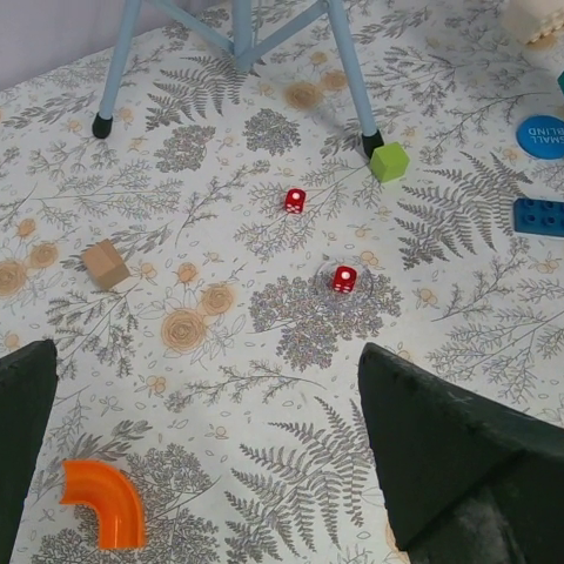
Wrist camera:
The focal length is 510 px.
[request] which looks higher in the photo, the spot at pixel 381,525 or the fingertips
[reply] the fingertips
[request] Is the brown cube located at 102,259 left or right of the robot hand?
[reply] left
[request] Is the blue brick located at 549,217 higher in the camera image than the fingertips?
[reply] yes
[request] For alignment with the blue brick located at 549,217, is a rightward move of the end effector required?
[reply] yes
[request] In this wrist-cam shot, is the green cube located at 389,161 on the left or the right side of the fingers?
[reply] right
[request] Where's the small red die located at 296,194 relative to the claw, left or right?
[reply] right
